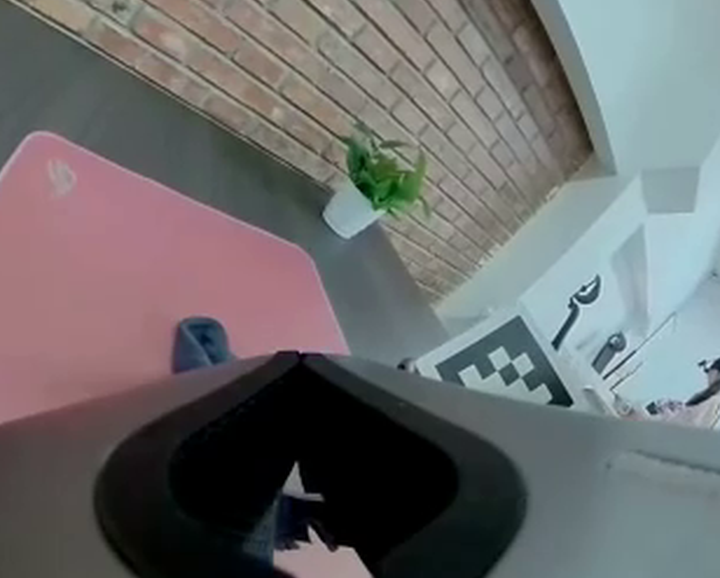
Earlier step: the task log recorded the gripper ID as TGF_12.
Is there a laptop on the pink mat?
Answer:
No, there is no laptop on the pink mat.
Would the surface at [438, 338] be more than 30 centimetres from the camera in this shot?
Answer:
yes
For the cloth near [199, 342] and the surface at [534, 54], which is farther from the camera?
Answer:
the surface at [534, 54]
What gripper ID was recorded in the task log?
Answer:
TGF_12
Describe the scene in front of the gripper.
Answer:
A pink mat with rounded corners lies on a grey surface, with a blue fabric item on it. A green plant in a white pot stands near a brick wall. A black and white patterned marker and a bright white room are visible to the right.
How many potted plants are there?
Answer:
There is one potted plant.
